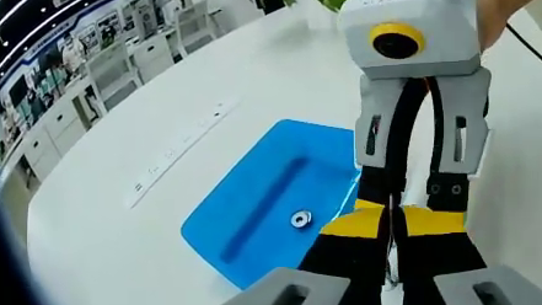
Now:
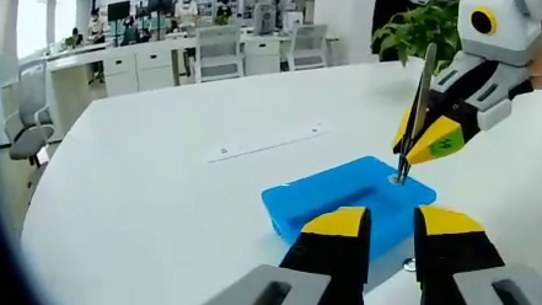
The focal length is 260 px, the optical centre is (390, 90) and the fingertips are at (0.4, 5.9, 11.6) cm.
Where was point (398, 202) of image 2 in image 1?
[334, 162]
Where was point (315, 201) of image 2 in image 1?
[243, 204]
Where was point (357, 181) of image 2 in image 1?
[280, 156]
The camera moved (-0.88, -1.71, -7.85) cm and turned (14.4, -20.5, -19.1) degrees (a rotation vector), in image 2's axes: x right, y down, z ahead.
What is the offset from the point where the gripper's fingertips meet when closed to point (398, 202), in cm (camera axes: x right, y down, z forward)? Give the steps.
Same point in image 1: (334, 162)
Lens distortion: too large to triangulate
Depth by eye ≈ 31.9 cm
Right of the camera ≈ 1.2 cm
Down from the camera ≈ 14.7 cm
Offset = (right, down, depth) − fingertips = (1.2, 14.7, 31.9) − (0.4, 5.9, 11.6) = (0.8, 8.8, 20.3) cm
Between the fingers? no
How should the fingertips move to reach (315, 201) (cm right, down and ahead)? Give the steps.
Same point in image 1: (243, 204)
Lens distortion: too large to triangulate
Depth by eye ≈ 29.5 cm
Right of the camera ≈ -9.4 cm
Down from the camera ≈ 13.9 cm
Offset = (right, down, depth) − fingertips = (-9.4, 13.9, 29.5) − (0.4, 5.9, 11.6) = (-9.8, 8.0, 17.9) cm
Between the fingers? no
